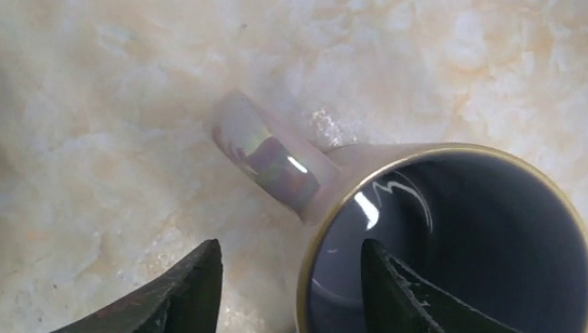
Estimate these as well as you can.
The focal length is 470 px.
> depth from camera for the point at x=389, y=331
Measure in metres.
It's 0.099 m away.
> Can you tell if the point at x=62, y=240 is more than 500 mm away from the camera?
Nope.
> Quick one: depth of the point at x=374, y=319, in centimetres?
About 11.7 cm.
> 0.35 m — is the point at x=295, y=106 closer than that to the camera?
Yep.
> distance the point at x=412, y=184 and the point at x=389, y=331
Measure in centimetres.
roughly 14.0 cm
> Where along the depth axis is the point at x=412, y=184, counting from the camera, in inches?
Approximately 9.1 in.
